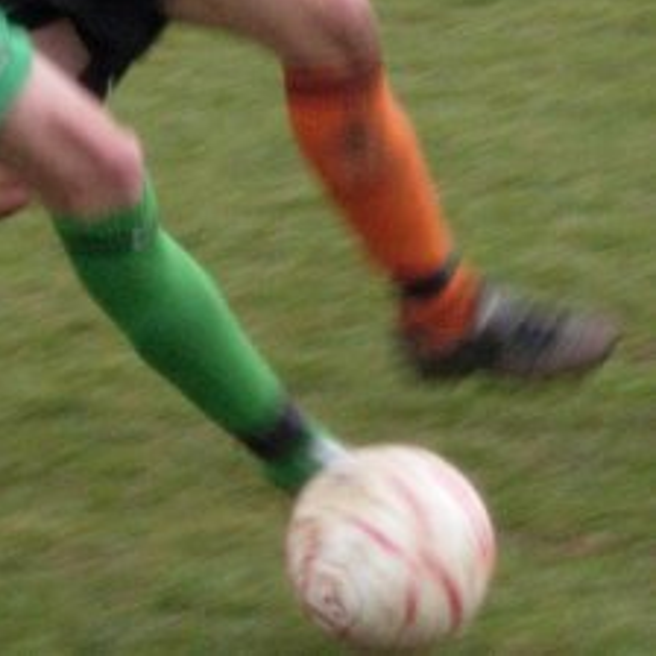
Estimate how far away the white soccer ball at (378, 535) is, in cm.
766.0
